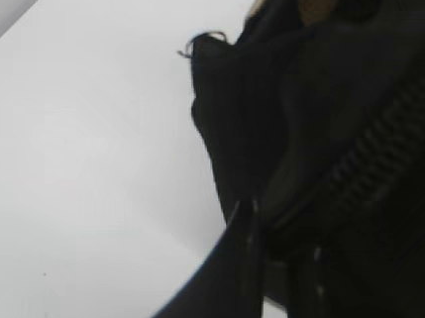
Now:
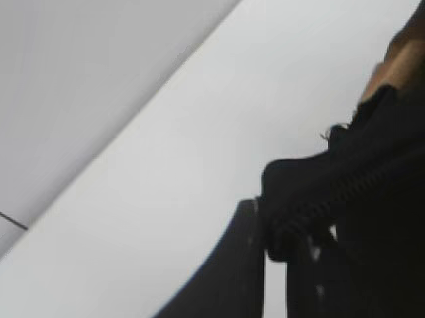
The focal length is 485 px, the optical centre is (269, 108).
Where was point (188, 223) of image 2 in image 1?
[46, 229]
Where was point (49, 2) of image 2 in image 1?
out of view
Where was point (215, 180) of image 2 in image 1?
[81, 172]
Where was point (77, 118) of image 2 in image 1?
out of view
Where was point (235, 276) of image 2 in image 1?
on the gripper
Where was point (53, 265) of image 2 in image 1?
out of view
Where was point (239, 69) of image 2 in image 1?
[109, 33]
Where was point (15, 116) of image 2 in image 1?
out of view
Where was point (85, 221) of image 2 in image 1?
out of view
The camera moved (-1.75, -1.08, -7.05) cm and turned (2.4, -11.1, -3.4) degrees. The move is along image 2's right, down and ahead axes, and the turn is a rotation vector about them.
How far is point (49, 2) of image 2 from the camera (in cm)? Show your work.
Same point in image 1: out of view, so can't triangulate
Estimated depth: about 42.8 cm
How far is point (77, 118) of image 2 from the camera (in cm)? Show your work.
Same point in image 1: out of view, so can't triangulate
Estimated depth: about 51.1 cm
